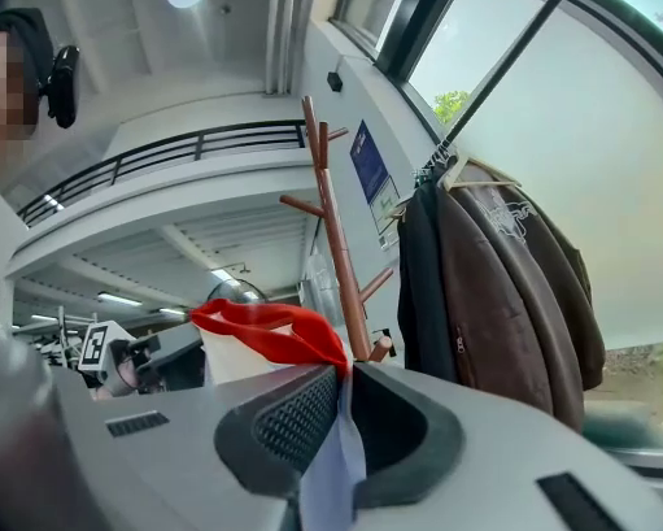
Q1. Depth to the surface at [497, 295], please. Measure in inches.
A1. 10.5 inches

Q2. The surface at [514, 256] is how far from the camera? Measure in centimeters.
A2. 28.5 centimeters

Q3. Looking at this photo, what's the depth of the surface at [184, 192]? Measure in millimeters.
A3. 1635 millimeters

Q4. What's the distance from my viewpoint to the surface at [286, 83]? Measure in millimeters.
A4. 2573 millimeters

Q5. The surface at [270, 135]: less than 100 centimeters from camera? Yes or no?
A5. no

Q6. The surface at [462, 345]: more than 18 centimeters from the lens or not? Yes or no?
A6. yes

